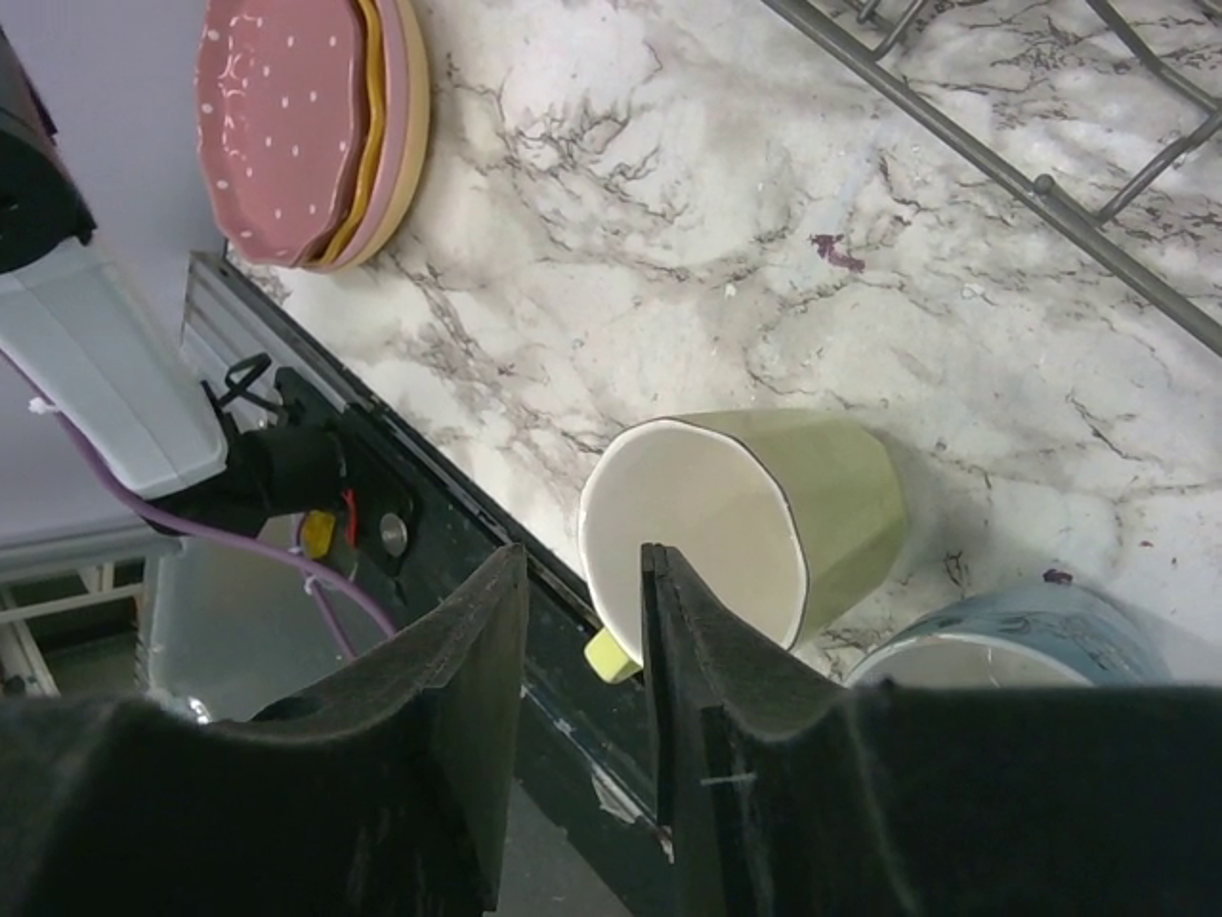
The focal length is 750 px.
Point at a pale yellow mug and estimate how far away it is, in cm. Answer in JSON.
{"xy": [778, 486], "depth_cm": 20.1}
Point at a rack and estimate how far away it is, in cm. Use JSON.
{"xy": [1083, 224], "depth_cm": 24.0}
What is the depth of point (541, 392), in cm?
41.6
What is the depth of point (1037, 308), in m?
0.255
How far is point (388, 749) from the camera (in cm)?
6.5
